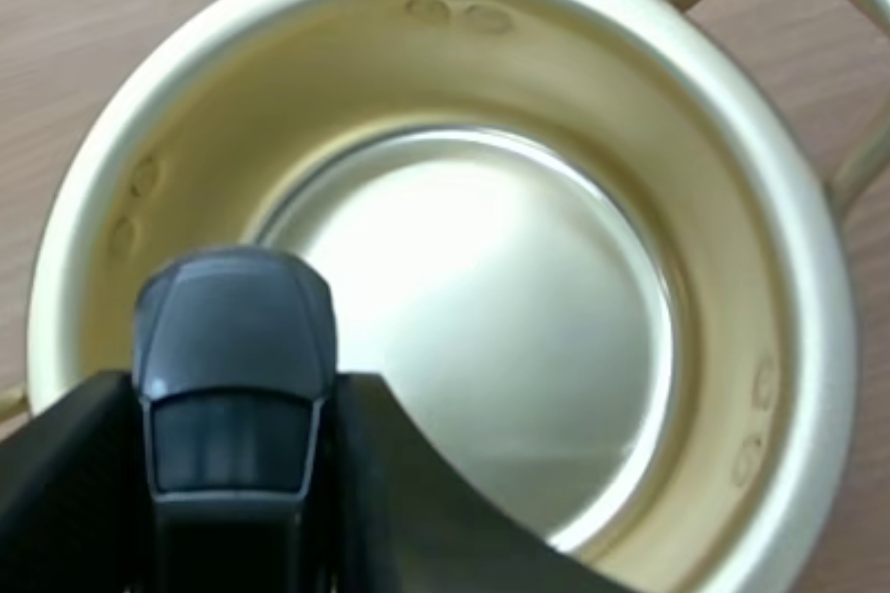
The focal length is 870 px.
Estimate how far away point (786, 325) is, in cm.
15.5
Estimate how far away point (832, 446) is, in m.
0.15
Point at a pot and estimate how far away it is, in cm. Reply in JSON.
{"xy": [566, 227], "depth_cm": 23.5}
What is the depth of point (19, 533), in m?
0.07
